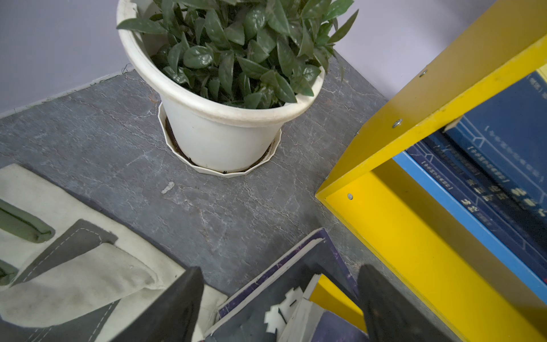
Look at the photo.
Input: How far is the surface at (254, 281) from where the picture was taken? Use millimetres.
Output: 213 millimetres
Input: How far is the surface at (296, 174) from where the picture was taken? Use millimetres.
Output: 297 millimetres
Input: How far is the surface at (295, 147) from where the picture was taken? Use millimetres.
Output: 317 millimetres
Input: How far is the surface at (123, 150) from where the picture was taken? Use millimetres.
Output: 232 millimetres
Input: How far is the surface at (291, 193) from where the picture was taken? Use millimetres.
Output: 282 millimetres
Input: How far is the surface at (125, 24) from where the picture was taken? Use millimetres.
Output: 126 millimetres
